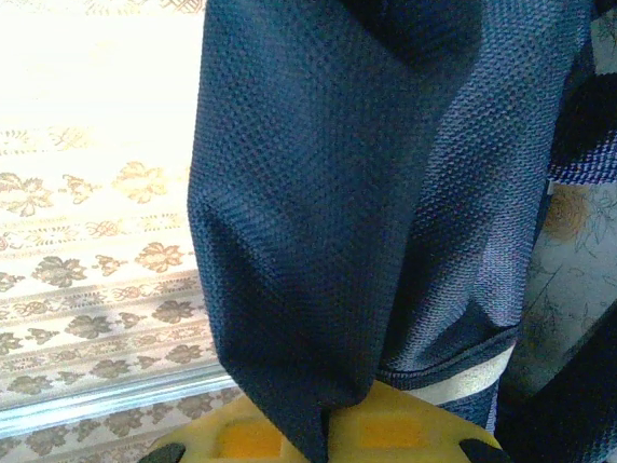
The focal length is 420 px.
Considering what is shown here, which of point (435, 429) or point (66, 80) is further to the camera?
point (66, 80)

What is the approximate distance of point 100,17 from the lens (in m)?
0.397

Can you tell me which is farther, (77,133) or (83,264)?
(83,264)

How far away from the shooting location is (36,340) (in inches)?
26.85

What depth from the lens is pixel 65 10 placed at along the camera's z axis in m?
0.386

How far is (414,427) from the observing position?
7.0cm

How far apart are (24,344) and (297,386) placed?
77.8 centimetres

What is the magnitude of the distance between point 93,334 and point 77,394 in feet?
0.642

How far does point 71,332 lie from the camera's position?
0.694m

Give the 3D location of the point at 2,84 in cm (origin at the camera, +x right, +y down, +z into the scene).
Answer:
(-30.0, -14.4, 41.6)

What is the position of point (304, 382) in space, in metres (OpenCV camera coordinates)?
(-0.001, 0.027, 0.075)

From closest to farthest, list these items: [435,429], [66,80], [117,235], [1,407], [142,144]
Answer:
[435,429] → [66,80] → [142,144] → [117,235] → [1,407]

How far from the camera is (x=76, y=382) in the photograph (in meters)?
0.793

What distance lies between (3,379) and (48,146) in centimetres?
49.3

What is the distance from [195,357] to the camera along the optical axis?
849 mm

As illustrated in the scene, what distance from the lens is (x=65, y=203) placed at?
1.724 feet

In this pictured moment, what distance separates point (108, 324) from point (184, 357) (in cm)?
18.9
